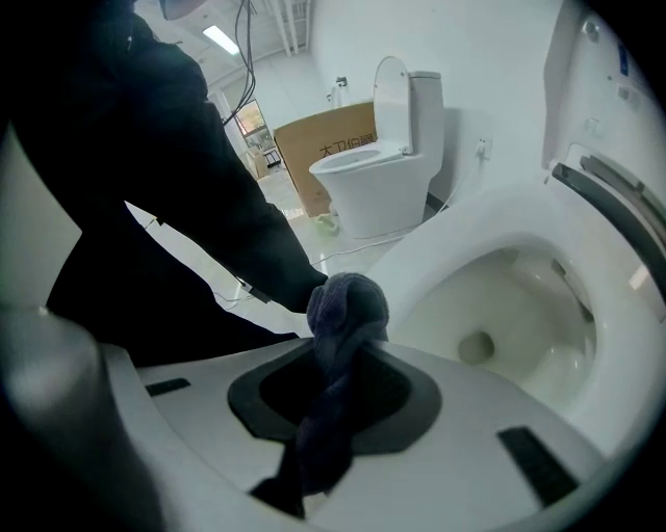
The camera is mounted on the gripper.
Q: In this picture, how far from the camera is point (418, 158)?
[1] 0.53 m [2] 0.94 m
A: [1]
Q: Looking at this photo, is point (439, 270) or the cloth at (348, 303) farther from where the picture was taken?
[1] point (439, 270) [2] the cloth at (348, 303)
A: [1]
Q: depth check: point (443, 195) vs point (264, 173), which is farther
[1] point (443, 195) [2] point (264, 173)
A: [2]
